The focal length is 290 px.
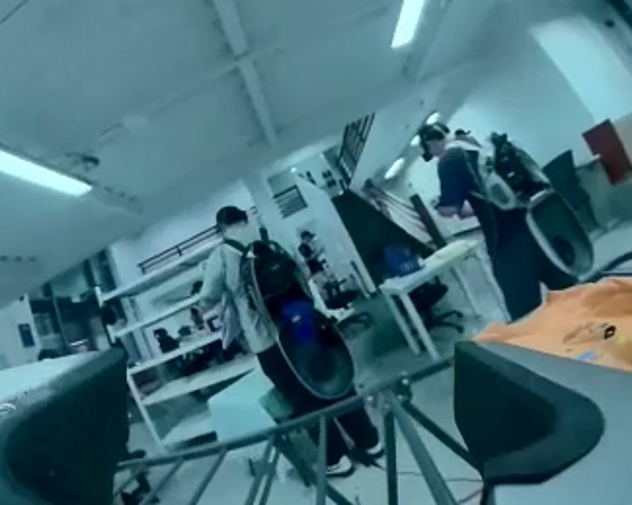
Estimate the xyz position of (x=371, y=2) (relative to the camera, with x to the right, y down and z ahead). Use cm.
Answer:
(51.8, -206.7, 194.2)

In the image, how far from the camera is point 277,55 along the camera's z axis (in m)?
2.107

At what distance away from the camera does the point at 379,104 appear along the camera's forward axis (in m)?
3.401

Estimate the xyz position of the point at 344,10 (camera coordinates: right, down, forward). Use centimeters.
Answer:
(27.1, -193.8, 191.0)

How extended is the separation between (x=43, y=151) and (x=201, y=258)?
1932 millimetres

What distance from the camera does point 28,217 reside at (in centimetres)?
221.8

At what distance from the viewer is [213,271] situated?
159.0 centimetres

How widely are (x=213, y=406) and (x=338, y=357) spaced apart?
1.017 meters

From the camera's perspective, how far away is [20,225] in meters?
2.240

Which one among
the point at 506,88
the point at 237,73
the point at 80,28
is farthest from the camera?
the point at 506,88

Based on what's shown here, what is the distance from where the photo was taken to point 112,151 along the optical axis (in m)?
2.152

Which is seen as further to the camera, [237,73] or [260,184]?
[260,184]

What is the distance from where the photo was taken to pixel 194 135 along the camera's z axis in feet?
8.489

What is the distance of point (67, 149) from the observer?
71.14 inches

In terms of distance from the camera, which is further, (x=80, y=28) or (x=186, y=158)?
(x=186, y=158)

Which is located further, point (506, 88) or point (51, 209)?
point (506, 88)

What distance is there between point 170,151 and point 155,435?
298.7 centimetres

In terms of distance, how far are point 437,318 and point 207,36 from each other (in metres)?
3.290

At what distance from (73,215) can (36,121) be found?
5.180 ft

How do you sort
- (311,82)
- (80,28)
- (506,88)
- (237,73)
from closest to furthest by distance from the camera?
(80,28), (237,73), (311,82), (506,88)

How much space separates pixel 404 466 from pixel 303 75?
3112 millimetres

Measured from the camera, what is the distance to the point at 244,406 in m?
1.667

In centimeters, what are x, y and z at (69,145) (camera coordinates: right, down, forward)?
(-197.4, -80.7, 178.9)
